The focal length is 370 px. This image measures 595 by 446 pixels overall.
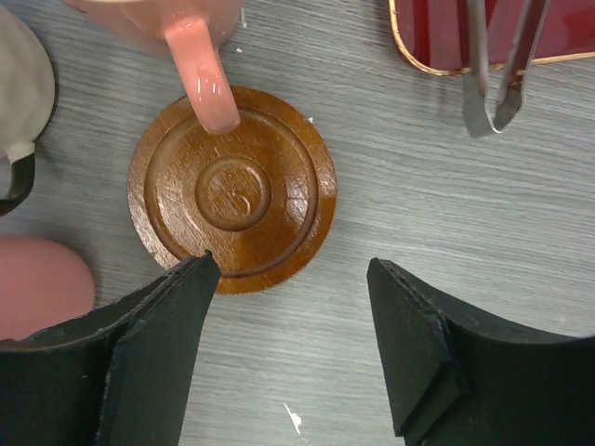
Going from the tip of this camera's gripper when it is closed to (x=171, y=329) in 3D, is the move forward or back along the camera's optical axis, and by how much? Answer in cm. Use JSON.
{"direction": "back", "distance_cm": 4.5}

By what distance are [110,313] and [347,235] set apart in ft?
0.50

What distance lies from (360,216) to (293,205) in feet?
0.15

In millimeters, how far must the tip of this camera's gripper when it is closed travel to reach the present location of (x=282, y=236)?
50

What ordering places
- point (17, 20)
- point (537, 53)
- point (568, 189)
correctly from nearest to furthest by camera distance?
point (17, 20)
point (537, 53)
point (568, 189)

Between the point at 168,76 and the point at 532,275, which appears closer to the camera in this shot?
the point at 168,76

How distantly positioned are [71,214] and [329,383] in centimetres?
18.5

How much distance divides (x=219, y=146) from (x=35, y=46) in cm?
10.3

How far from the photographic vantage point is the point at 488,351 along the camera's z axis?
0.06 m

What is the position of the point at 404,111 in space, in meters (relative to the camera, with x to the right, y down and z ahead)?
(0.063, -0.068, 0.215)

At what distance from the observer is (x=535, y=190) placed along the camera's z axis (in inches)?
8.93

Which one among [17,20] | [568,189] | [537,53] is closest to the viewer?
[17,20]

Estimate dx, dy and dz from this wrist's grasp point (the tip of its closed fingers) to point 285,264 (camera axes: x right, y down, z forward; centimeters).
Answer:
(-0.3, 0.3, 4.8)

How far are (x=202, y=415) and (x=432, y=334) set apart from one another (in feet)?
0.64

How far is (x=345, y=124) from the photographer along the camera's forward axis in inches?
8.41

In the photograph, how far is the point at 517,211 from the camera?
228mm

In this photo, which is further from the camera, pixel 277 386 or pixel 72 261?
pixel 277 386

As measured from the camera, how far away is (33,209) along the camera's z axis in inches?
8.08

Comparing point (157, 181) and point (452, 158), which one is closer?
point (157, 181)

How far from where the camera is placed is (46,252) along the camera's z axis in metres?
0.17

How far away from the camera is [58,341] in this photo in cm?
6.8

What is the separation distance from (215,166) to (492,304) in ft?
0.63

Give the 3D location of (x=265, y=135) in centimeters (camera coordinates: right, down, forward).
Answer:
(-1.7, -4.7, 19.0)

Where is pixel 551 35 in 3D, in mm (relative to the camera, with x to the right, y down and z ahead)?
(146, -109, 208)

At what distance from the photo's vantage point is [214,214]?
0.20m

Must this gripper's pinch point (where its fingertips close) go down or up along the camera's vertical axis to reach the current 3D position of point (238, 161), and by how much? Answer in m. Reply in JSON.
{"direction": "up", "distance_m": 0.052}

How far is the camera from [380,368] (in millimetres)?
232
